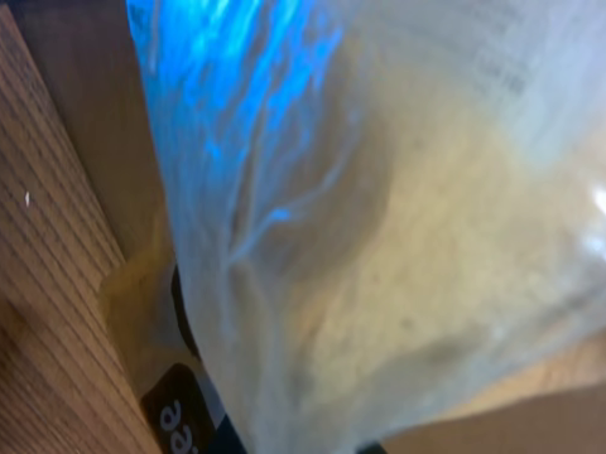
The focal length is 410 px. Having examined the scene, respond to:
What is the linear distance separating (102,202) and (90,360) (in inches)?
3.27

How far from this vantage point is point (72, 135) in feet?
0.671

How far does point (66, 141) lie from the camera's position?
0.664ft

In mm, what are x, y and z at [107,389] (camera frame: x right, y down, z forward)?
(-106, 88, 223)

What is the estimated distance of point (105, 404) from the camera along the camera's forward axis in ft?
0.723

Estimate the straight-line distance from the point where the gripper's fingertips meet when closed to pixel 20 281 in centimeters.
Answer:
14.7

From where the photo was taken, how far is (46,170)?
19.1 centimetres

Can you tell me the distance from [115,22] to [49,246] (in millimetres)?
108

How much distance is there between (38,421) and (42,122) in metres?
0.135

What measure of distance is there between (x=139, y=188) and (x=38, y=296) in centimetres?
7.3

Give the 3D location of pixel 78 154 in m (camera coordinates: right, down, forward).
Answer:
(-0.115, -0.037, 0.209)

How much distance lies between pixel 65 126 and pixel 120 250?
0.238ft

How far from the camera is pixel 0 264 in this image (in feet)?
0.551

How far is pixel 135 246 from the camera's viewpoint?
0.241 metres

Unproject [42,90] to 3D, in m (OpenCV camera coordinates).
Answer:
(-0.121, -0.064, 0.190)

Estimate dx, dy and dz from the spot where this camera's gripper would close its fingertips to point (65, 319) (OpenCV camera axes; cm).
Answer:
(-11.5, 1.0, 10.3)

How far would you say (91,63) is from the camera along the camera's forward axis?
0.633 feet

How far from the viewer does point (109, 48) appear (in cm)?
19.0

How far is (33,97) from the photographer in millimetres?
186

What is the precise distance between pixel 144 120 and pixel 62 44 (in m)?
0.048

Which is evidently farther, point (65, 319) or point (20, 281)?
point (65, 319)
